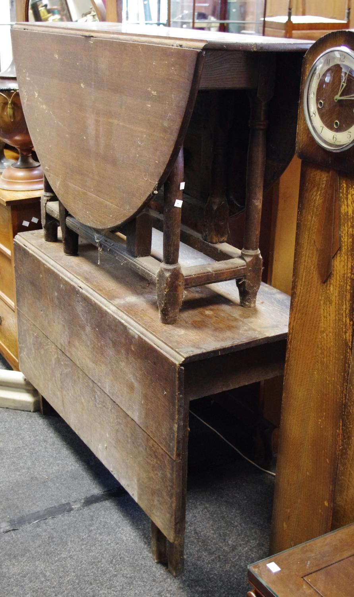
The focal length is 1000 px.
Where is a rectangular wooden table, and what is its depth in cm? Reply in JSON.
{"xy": [136, 365], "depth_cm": 297.6}
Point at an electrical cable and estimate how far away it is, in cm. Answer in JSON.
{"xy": [232, 445], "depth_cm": 376.0}
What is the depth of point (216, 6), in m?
4.01
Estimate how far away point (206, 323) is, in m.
2.99
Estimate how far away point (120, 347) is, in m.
3.05
